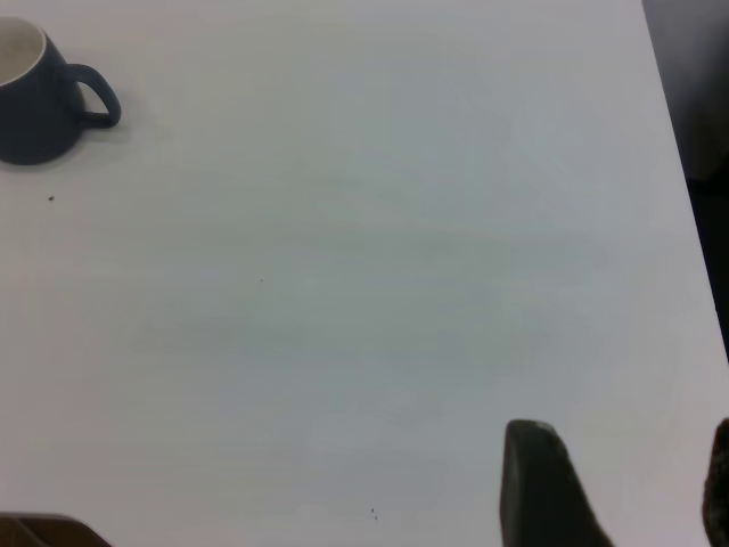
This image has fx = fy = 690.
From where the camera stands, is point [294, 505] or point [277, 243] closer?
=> point [294, 505]
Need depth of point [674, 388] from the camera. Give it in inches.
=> 19.7 in
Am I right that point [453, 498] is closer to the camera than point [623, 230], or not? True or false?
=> true
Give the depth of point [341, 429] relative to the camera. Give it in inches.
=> 19.0 in
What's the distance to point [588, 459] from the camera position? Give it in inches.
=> 18.7 in
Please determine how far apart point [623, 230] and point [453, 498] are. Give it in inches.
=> 10.3 in
